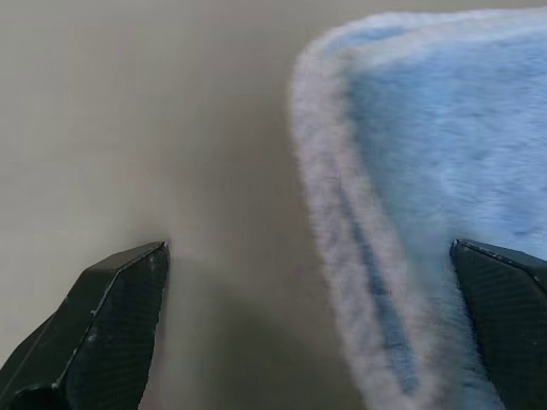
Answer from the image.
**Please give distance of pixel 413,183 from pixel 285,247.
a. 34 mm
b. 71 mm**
a.

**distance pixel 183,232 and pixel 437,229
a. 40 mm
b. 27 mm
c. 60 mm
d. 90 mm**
c.

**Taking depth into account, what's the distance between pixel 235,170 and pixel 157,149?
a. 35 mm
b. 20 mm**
b.

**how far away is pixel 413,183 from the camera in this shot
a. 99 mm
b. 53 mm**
a.

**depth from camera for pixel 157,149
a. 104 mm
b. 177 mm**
a.

